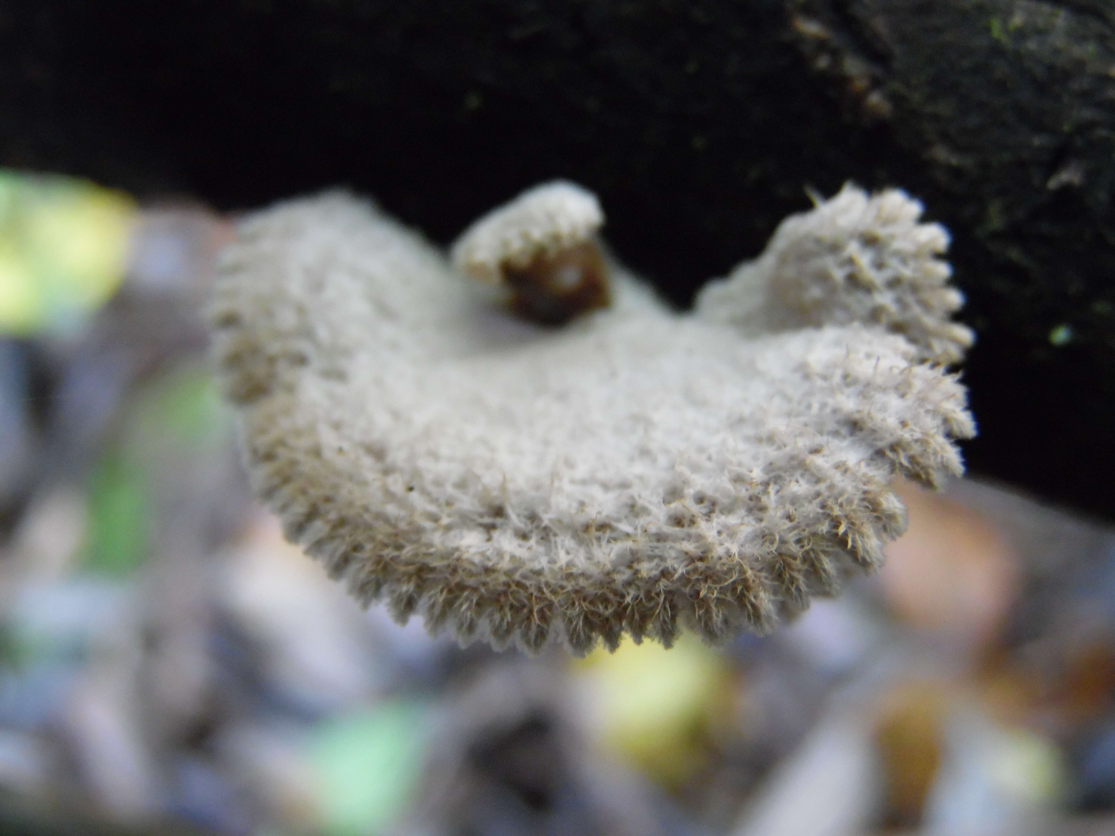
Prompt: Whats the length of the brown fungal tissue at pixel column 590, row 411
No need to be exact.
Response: 24 mm

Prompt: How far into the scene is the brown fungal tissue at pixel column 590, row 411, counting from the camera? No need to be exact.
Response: 40 mm

